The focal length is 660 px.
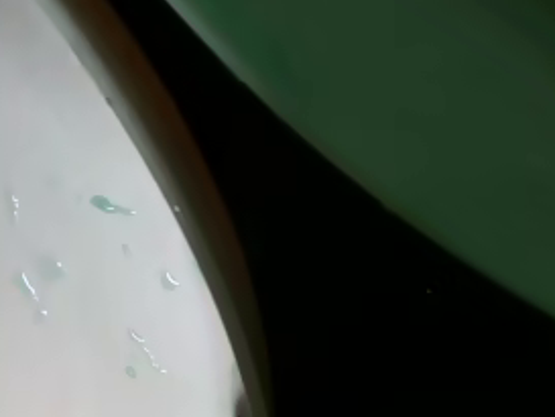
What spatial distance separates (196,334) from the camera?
0.089 m

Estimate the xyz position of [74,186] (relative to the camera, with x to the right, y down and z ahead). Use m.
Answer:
(-0.026, -0.003, 0.084)

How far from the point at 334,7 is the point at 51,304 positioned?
0.198 ft

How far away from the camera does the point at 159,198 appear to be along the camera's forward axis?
0.081m

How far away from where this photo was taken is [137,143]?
78 mm

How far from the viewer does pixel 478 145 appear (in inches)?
2.57

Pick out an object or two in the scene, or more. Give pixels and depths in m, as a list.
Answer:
- black tray (429,377): 0.082 m

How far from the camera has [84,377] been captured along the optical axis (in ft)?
0.329

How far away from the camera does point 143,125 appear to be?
7.7 cm

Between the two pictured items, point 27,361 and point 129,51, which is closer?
point 129,51

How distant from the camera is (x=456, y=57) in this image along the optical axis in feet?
0.203

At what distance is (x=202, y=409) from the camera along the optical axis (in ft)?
0.309

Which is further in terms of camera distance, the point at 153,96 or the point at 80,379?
the point at 80,379

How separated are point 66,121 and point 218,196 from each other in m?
0.021

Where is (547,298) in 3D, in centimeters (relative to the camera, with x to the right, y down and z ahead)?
(2.9, 1.0, 7.0)
